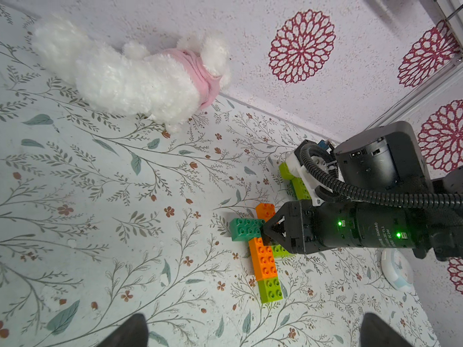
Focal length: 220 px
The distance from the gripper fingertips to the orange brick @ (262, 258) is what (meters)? 0.283
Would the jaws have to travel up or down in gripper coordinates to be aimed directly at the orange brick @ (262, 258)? down
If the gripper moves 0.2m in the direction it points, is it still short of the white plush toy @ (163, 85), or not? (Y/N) Y
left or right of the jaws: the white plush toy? left
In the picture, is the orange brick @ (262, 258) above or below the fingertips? above
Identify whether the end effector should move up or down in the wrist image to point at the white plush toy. up
